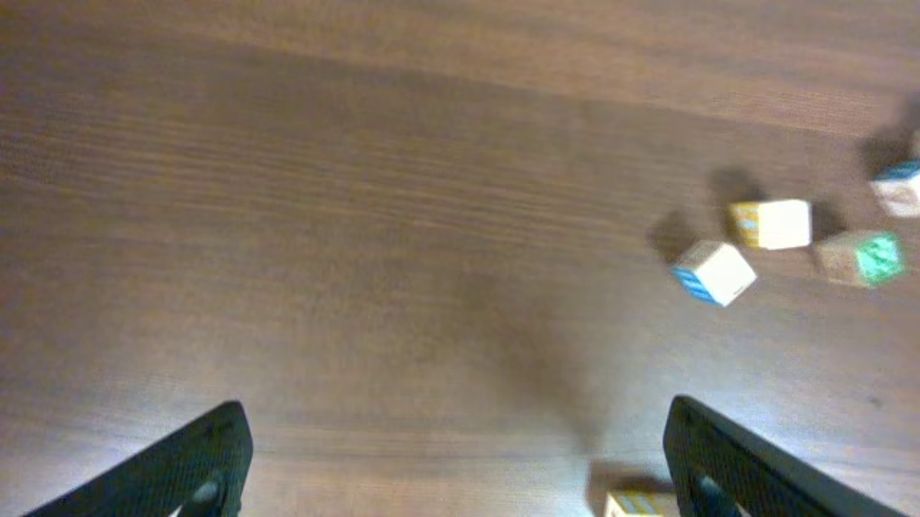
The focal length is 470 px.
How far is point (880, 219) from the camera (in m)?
0.352
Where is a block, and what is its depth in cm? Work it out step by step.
Location: (713, 272)
Edge pixels: (691, 248), (737, 295)
Size in the image = sqrt((737 - 691)^2 + (295 - 248)^2) = 66 px
Physical size: about 4.3 cm
Depth = focal length * physical size / size in the image = 470 * 4.3 / 66 = 30.6 cm
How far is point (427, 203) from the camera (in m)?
0.316
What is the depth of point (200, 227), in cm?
30.1
